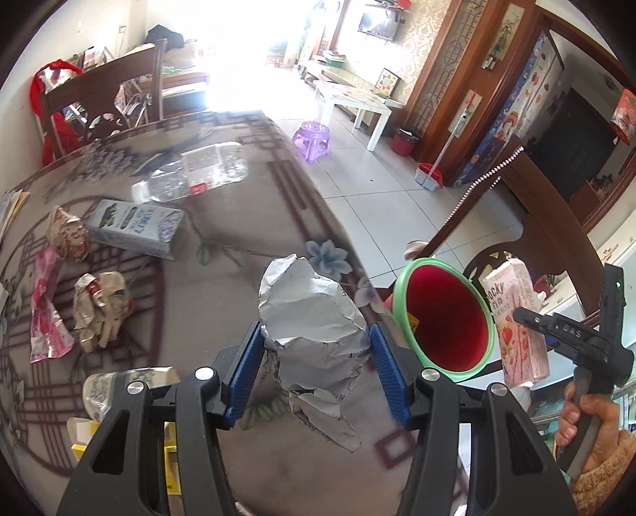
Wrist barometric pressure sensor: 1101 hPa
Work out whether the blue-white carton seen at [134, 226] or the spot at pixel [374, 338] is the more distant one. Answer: The blue-white carton seen at [134, 226], it's more distant.
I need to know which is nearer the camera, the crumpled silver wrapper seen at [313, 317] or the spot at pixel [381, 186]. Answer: The crumpled silver wrapper seen at [313, 317] is nearer the lens.
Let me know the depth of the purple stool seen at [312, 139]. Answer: It's about 1.592 metres away.
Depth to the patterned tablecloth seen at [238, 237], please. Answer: The depth is 0.289 metres.
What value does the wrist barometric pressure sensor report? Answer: 1101 hPa
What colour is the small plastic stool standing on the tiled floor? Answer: The small plastic stool is purple.
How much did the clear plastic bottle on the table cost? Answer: I can't tell the bottle's price from the photo.
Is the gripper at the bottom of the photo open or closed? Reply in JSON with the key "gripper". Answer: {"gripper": "open"}
